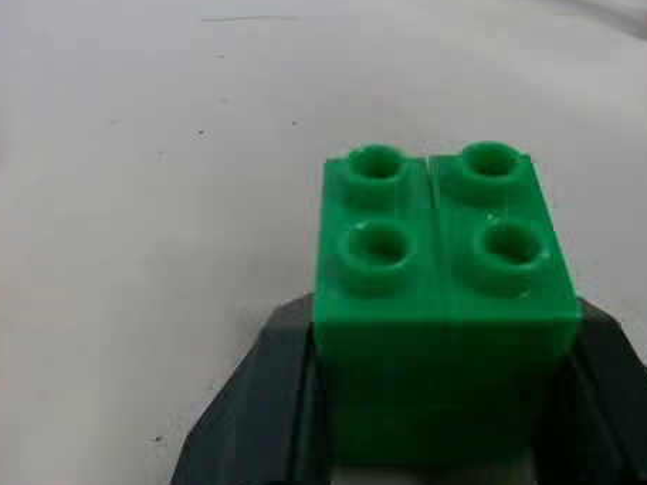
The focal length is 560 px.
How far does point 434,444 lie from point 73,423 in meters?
0.060

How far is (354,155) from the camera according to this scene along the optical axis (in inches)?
3.47

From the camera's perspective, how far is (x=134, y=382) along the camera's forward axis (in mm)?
99

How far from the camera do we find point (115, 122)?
0.522 ft

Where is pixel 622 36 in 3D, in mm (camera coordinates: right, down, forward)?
(115, -80, 210)

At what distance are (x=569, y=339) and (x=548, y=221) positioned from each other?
1.7 centimetres

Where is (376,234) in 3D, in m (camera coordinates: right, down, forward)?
(0.007, -0.001, 0.075)

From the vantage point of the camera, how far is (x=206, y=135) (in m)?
0.154

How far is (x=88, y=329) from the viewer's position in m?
0.109

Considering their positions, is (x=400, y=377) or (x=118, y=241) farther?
(x=118, y=241)

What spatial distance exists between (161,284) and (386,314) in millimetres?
62

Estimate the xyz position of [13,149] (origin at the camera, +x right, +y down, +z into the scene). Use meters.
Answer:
(-0.078, -0.023, 0.150)

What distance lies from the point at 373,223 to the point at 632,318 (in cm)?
5.7

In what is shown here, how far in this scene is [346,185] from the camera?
3.30 inches

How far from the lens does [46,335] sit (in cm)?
10.8

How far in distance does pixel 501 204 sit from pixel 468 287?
17 mm

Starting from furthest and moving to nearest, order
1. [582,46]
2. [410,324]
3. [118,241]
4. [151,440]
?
[582,46], [118,241], [151,440], [410,324]

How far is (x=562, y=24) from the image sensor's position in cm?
21.4

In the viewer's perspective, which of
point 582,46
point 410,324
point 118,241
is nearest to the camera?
point 410,324

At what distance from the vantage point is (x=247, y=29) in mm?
204

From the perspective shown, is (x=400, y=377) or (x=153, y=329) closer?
(x=400, y=377)
